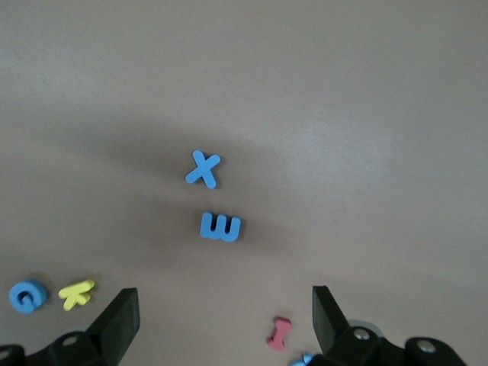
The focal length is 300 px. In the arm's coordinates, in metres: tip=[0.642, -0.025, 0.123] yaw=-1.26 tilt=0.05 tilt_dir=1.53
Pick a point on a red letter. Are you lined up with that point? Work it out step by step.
Red letter: at (280, 332)
Where the gripper would land: (238, 233)
Error right in the image ≈ 0.041 m
Error up in the image ≈ -0.102 m
Image right, in the arm's axes = (cos(yaw), sin(yaw)) = (cos(-1.26), sin(-1.26)) = (0.306, -0.952)
Image up, in the arm's axes = (-sin(yaw), cos(yaw)) = (0.952, 0.306)
Move = error right × image right + error up × image up = 0.041 × (0.306, -0.952) + (-0.102) × (0.952, 0.306) = (-0.085, -0.070) m
New position = tip + move = (0.642, -0.025) + (-0.085, -0.070) = (0.557, -0.095) m
Length of the move = √((-0.085)² + (-0.070)²) = 0.110 m
Lined up (within 0.02 m)? 0.110 ≥ 0.02, so no
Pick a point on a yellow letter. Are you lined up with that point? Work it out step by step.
Yellow letter: at (77, 293)
Where the gripper would land: (238, 233)
Error right in the image ≈ -0.161 m
Error up in the image ≈ -0.061 m
Image right, in the arm's axes = (cos(yaw), sin(yaw)) = (cos(-1.26), sin(-1.26)) = (0.306, -0.952)
Image up, in the arm's axes = (-sin(yaw), cos(yaw)) = (0.952, 0.306)
Move = error right × image right + error up × image up = -0.161 × (0.306, -0.952) + (-0.061) × (0.952, 0.306) = (-0.107, 0.135) m
New position = tip + move = (0.642, -0.025) + (-0.107, 0.135) = (0.535, 0.110) m
Length of the move = √((-0.107)² + 0.135²) = 0.172 m
Lined up (within 0.02 m)? 0.172 ≥ 0.02, so no
